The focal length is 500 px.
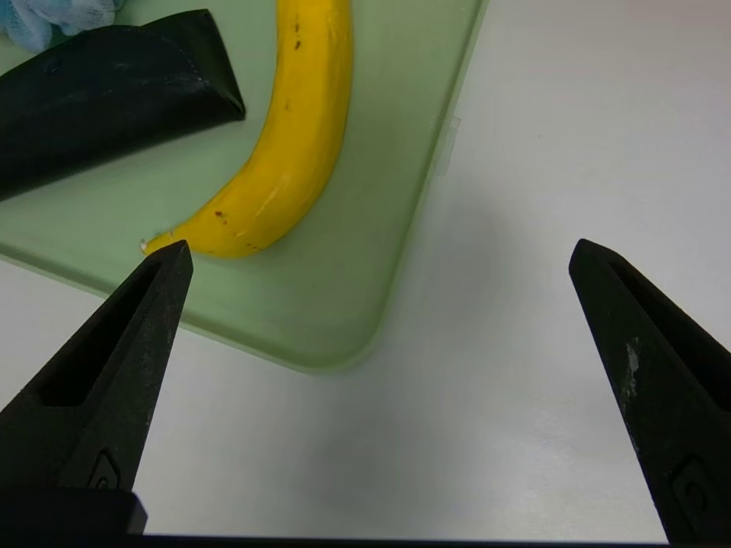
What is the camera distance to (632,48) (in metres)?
0.24

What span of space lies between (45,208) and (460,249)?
0.24 m

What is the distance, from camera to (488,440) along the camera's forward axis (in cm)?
22.7

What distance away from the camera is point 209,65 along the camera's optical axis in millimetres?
243

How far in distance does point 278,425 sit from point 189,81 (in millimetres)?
172

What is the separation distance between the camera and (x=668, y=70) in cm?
23.7

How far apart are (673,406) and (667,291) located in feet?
0.55

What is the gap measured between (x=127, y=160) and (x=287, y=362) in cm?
14.9

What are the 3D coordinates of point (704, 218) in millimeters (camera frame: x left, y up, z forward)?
(-149, 25, 225)

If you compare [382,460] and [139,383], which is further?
[382,460]

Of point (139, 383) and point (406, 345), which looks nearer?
point (139, 383)

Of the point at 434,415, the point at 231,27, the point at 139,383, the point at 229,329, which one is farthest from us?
the point at 231,27

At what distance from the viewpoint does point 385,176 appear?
250 millimetres

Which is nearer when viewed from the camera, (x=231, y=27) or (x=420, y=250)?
(x=420, y=250)

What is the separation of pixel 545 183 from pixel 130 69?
0.683ft

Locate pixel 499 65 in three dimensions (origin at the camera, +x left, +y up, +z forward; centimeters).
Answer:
(-6.6, 10.4, 24.9)

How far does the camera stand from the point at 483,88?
249mm

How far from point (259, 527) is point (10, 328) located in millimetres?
185

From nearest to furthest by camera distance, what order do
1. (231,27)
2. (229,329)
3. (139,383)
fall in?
(139,383) < (229,329) < (231,27)

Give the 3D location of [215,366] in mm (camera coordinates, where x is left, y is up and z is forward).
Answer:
(78, -48, 252)

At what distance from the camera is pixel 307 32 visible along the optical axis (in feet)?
0.75

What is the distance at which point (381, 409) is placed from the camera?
237mm

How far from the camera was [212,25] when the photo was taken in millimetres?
267
